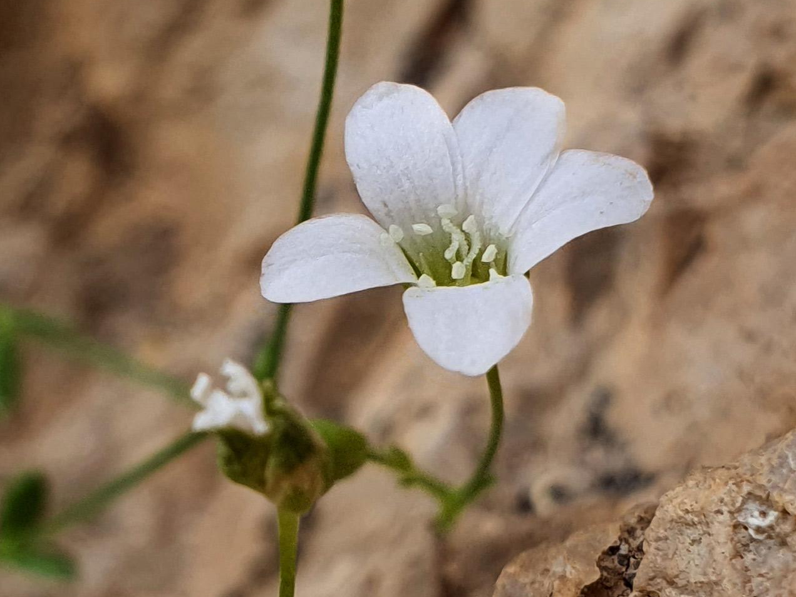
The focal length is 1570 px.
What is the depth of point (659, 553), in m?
0.038
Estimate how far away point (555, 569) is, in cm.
3.9
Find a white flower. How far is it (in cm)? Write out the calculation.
Pixel: (456, 215)
Opposite edges: (261, 284), (631, 162)
Span in the image = √((631 − 261)² + (284 − 162)²) = 390 px
True span ≈ 1.0 cm
Depth = focal length × true span / span in the image = 1570 × 1.0 / 390 = 4.0 cm
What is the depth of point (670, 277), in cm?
5.1
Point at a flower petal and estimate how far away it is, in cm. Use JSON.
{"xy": [331, 260], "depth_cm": 3.8}
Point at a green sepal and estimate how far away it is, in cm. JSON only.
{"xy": [295, 460], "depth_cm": 3.9}
